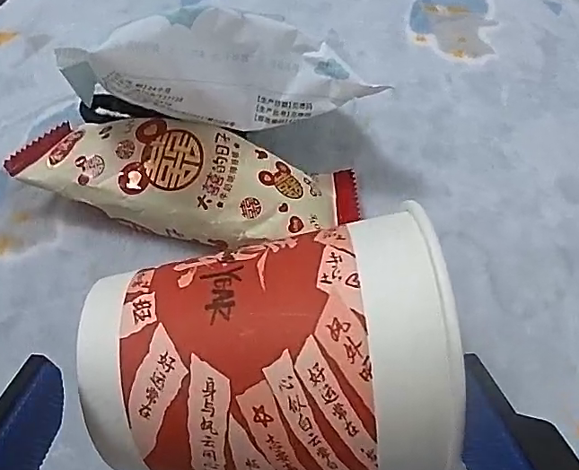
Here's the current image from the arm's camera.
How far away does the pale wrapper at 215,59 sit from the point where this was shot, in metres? 0.165
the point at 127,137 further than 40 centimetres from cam no
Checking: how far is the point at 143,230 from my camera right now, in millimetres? 195
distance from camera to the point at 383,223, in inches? 4.8
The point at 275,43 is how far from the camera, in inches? 6.9
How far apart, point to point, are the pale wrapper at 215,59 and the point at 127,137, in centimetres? 4.5
